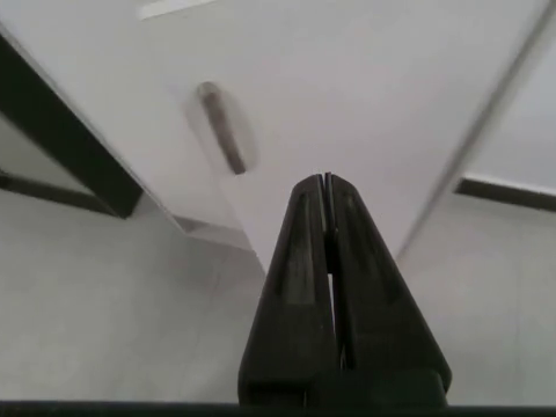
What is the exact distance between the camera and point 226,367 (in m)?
0.857

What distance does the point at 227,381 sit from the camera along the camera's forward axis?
0.847 m

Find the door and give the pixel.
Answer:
(392, 70)

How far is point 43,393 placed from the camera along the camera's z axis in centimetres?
89.7

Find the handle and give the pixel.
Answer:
(224, 127)

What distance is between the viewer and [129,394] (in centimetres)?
86.3

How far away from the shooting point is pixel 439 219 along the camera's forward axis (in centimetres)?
88.4
